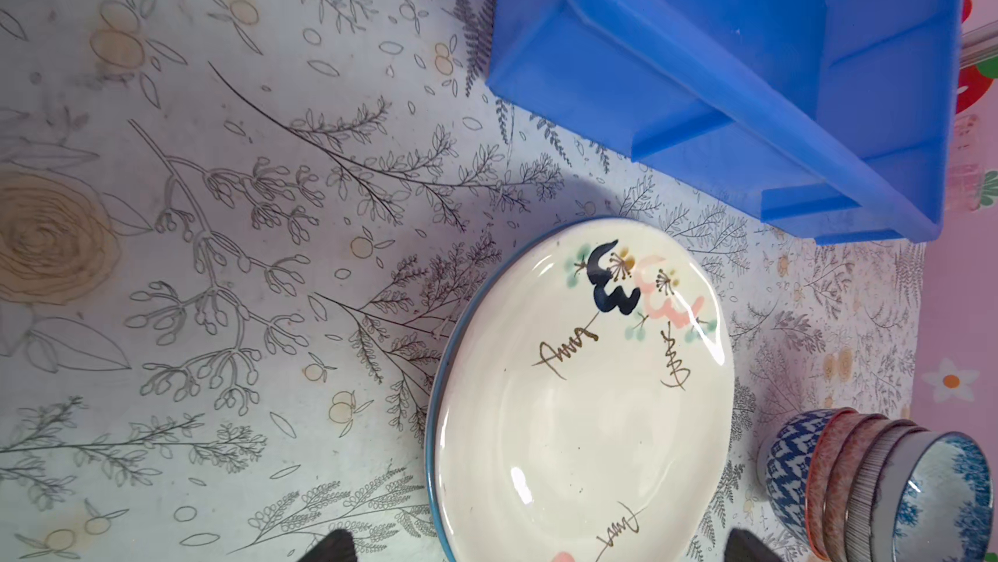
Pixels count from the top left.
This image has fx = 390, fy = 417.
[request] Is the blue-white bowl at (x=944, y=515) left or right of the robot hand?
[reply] Hmm, right.
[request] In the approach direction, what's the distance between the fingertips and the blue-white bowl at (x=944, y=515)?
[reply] I'd say 0.144 meters.
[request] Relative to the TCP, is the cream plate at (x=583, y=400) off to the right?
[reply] Yes.
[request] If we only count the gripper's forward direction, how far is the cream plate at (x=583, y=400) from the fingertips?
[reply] 0.119 meters more.
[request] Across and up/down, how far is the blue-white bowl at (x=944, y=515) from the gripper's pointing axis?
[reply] Go 0.315 meters right and 0.169 meters down.
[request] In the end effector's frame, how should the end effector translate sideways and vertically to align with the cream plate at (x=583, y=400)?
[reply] It's 0.026 meters right and 0.047 meters down.
